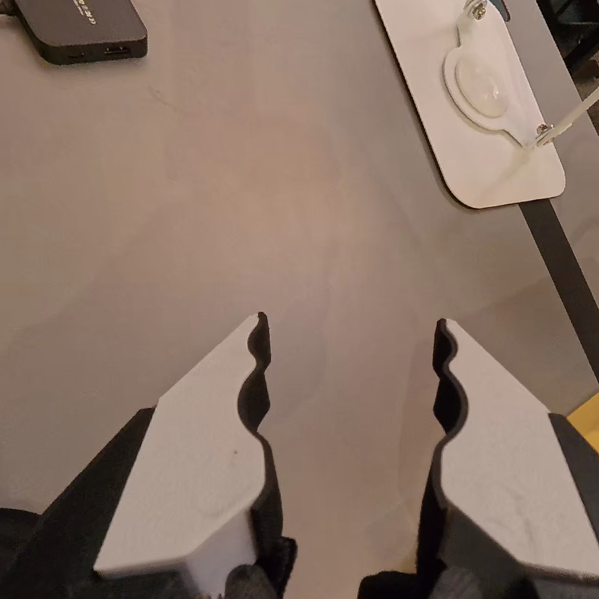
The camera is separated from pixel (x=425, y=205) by 0.340 meters.
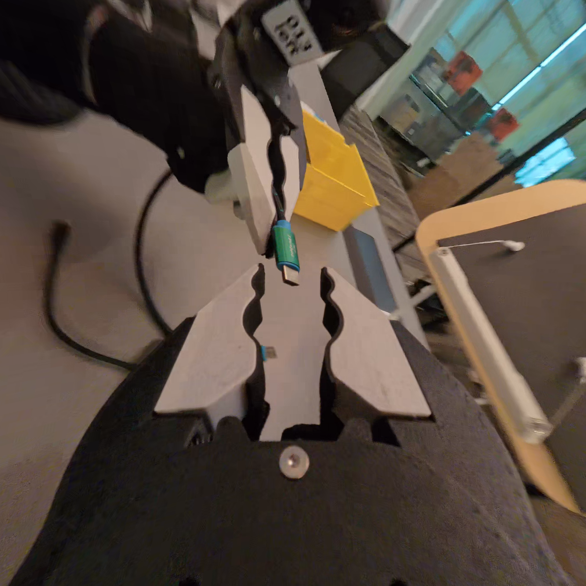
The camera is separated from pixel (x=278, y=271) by 0.386 meters.
